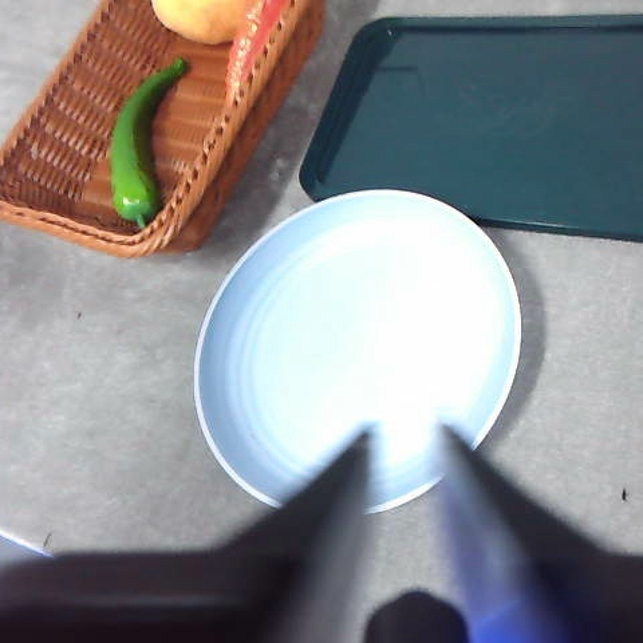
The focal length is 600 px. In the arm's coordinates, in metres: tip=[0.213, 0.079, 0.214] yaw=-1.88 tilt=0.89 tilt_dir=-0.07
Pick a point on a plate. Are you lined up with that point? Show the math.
Plate: at (367, 315)
Going straight down, the gripper lands at: (516, 567)
Error right in the image ≈ -0.080 m
Error up in the image ≈ 0.146 m
Image right, in the arm's axes = (cos(yaw), sin(yaw)) = (cos(-1.88), sin(-1.88)) = (-0.304, -0.953)
Image up, in the arm's axes = (-sin(yaw), cos(yaw)) = (0.953, -0.304)
Move = error right × image right + error up × image up = -0.080 × (-0.304, -0.953) + 0.146 × (0.953, -0.304) = (0.163, 0.032) m
Goal = tip + move = (0.213, 0.079) + (0.163, 0.032) = (0.376, 0.111) m
Length of the move = √(0.163² + 0.032²) = 0.166 m
Lined up (within 0.02 m)? 0.166 ≥ 0.02, so no
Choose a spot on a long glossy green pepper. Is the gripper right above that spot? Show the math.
Long glossy green pepper: at (133, 168)
Going straight down, the gripper lands at: (516, 567)
Error right in the image ≈ -0.245 m
Error up in the image ≈ 0.262 m
Image right, in the arm's axes = (cos(yaw), sin(yaw)) = (cos(-1.88), sin(-1.88)) = (-0.304, -0.953)
Image up, in the arm's axes = (-sin(yaw), cos(yaw)) = (0.953, -0.304)
Move = error right × image right + error up × image up = -0.245 × (-0.304, -0.953) + 0.262 × (0.953, -0.304) = (0.324, 0.154) m
Goal = tip + move = (0.213, 0.079) + (0.324, 0.154) = (0.537, 0.233) m
Length of the move = √(0.324² + 0.154²) = 0.359 m
Lined up (within 0.02 m)? 0.359 ≥ 0.02, so no
